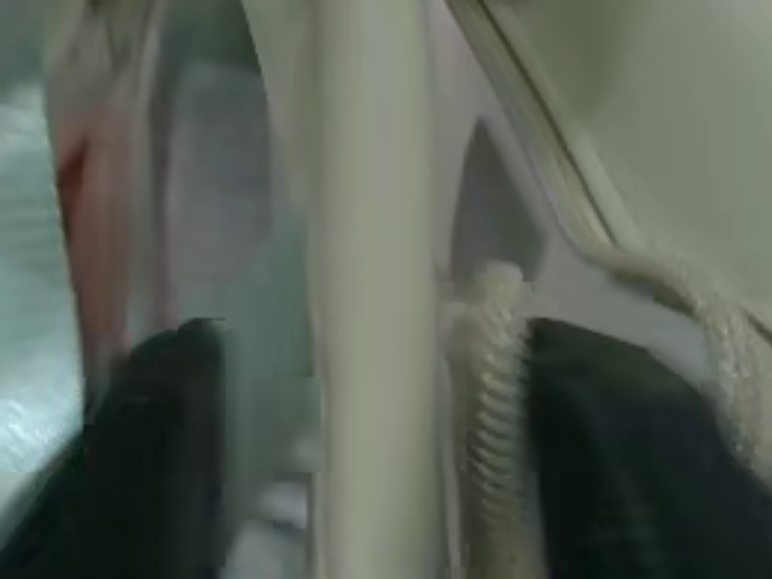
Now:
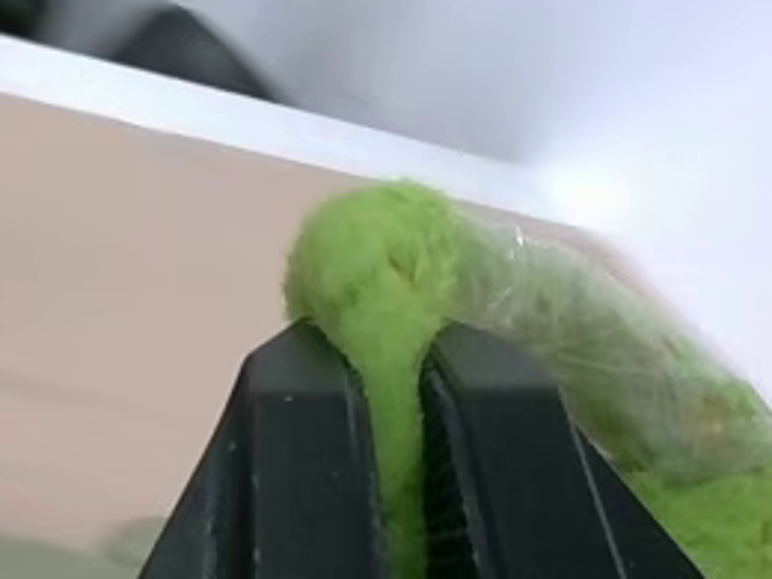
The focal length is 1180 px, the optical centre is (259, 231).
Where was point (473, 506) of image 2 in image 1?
on the gripper
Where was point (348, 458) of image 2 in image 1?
on the gripper
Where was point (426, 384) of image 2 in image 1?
on the gripper
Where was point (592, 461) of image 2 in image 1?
on the gripper
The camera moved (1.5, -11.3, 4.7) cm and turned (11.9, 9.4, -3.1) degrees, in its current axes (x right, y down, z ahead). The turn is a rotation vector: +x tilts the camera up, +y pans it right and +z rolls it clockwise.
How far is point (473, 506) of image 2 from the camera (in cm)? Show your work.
Match in image 1: it moves with the camera, so can't triangulate
Depth by eye ≈ 7.1 cm
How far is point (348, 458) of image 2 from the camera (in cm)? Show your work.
Match in image 1: it moves with the camera, so can't triangulate
Depth by eye ≈ 7.3 cm
